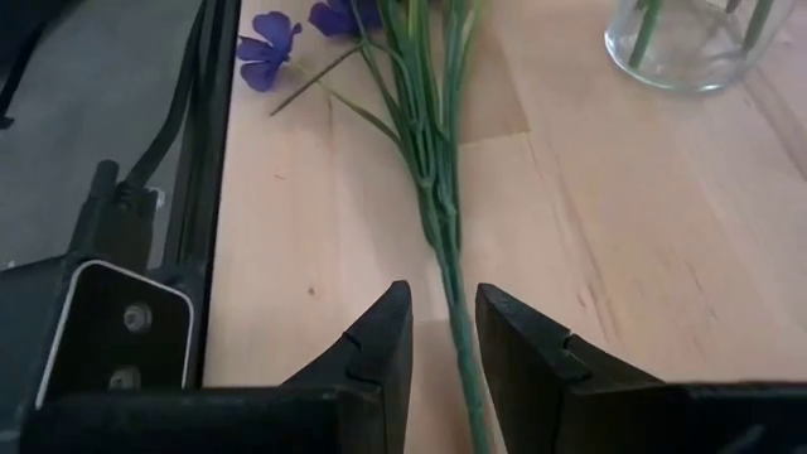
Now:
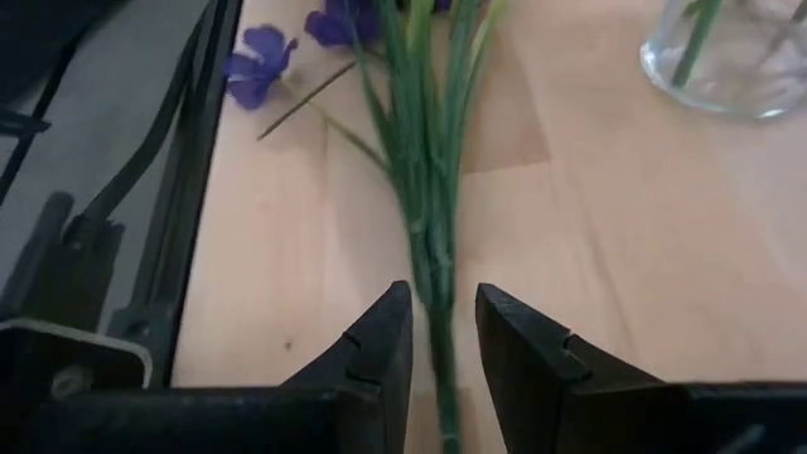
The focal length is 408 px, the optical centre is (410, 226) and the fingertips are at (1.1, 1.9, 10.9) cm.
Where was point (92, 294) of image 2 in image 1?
[141, 249]
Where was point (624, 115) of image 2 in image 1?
[591, 92]
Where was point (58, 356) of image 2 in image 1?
[127, 292]
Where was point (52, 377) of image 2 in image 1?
[123, 310]
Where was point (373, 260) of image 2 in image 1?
[384, 220]
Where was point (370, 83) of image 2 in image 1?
[375, 64]
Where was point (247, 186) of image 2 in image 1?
[263, 158]
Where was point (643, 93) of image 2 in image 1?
[606, 74]
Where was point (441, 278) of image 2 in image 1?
[450, 223]
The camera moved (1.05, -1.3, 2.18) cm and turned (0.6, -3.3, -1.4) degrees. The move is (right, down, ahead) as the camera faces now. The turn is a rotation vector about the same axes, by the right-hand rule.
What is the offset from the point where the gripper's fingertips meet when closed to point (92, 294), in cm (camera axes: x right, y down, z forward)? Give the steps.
Match in image 1: (141, 249)
Lens distortion: small
Corrected for the turn = (141, 249) rotated by (-0.6, 3.3, 1.4) degrees = (173, 246)
Shift in x = 173 − 92 = 81 px
Pixels from centre = 173 − 410 = -237 px
Depth = (focal length × move right − pixels from centre × move ahead) ÷ shift = (408 × 1.05 − (-237) × 2.18) ÷ 81 = (428.4 − (-516.66)) ÷ 81 = 945.06 ÷ 81 = 11.7 cm
Right of the camera ≈ -9.3 cm
Down from the camera ≈ 2.0 cm
Offset = (right, down, depth) − fingertips = (-9.3, 2.0, 11.7) − (1.1, 1.9, 10.9) = (-10.4, 0.1, 0.8) cm
Between the fingers? no
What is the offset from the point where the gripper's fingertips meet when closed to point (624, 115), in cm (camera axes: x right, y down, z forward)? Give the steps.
Match in image 1: (591, 92)
Lens distortion: small
Corrected for the turn = (591, 92) rotated by (-0.6, 3.3, 1.4) degrees = (623, 98)
Shift in y = 98 − 115 = -17 px
Pixels from centre = 98 − 226 = -128 px
Depth = (focal length × move down − pixels from centre × move ahead) ÷ shift = (408 × (-1.3) − (-128) × 2.18) ÷ (-17) = (-530.4 − (-279.04)) ÷ (-17) = -251.36 ÷ (-17) = 14.8 cm
Right of the camera = (x − centre x) × depth ÷ focal length = (624 − 410) × 14.8 ÷ 408 = 7.8 cm
Down from the camera = (y − centre y) × depth ÷ focal length = (115 − 226) × 14.8 ÷ 408 = -4.0 cm
Offset = (right, down, depth) − fingertips = (7.8, -4.0, 14.8) − (1.1, 1.9, 10.9) = (6.7, -5.9, 3.9) cm
Between the fingers? no
